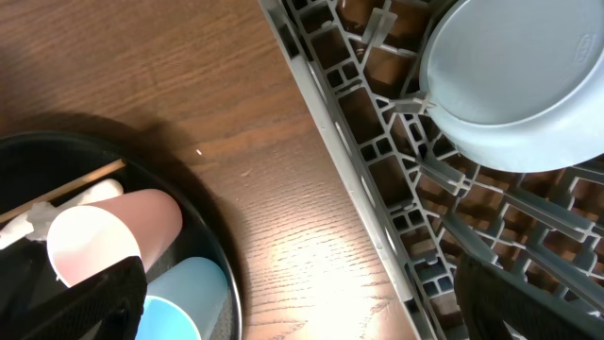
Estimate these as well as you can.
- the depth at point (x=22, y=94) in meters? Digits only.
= 0.303
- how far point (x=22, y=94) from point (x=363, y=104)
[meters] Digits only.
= 0.334
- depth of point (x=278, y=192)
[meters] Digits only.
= 0.289
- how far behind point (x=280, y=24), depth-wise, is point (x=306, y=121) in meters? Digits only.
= 0.098
